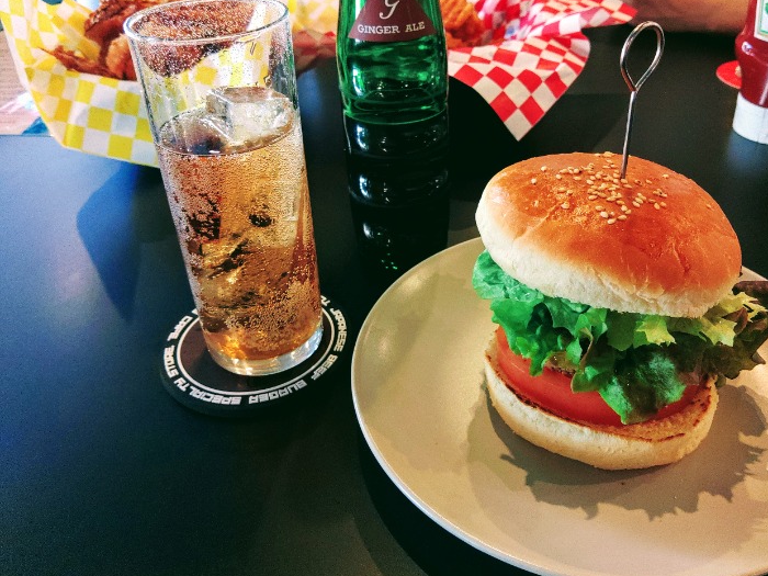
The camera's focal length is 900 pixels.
Side to side, the width of the iced drink at <234, 171> is about 5.6 cm.
Side to side, the width of the hamburger at <613, 306> is about 10.7 cm.
In real life, the iced drink at <234, 171> is about 15.0 cm long.
From the viewpoint of this photo, the sesame seed bun at <609, 234> is 33.9 cm away.
In the real scene, the hamburger at <613, 306> and the red and white checkered napkin at <531, 34> are separated by 32.6 cm, point to point.
